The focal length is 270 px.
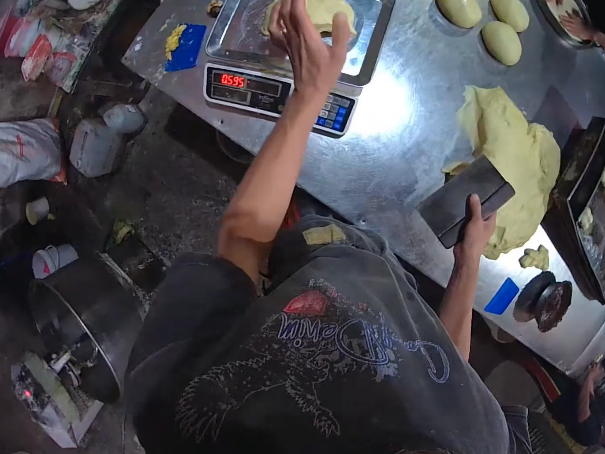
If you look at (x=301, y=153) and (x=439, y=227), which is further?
(x=439, y=227)

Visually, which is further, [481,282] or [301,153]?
[481,282]

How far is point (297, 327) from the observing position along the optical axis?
211 millimetres

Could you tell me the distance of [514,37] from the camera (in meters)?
0.408

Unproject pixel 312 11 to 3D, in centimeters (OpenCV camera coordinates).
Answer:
(0.1, -38.7, 37.6)

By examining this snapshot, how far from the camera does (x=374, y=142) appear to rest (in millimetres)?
571

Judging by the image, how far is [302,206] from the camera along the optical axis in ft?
2.013

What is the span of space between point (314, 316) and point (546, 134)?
79.5 cm

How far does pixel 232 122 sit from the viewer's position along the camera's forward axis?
0.562 m

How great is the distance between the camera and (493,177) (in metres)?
0.460

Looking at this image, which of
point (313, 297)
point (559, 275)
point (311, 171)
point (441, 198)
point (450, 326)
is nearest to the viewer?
point (313, 297)

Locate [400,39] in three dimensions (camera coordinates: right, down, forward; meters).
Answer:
(0.212, -0.442, 0.493)

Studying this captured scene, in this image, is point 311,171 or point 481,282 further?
point 481,282

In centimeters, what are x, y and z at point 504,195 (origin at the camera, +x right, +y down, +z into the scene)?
(41.3, -6.4, 44.3)

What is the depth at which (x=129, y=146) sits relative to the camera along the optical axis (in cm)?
141.4

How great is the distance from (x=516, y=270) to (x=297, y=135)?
787 millimetres

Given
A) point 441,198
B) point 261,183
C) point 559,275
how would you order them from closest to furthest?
point 261,183, point 441,198, point 559,275

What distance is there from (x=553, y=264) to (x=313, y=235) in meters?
0.888

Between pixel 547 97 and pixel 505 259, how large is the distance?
0.539 meters

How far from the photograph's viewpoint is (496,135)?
0.487 metres

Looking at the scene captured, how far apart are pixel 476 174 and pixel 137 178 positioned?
5.580 feet

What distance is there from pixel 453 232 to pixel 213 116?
58.2 centimetres

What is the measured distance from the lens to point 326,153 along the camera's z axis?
58.1cm
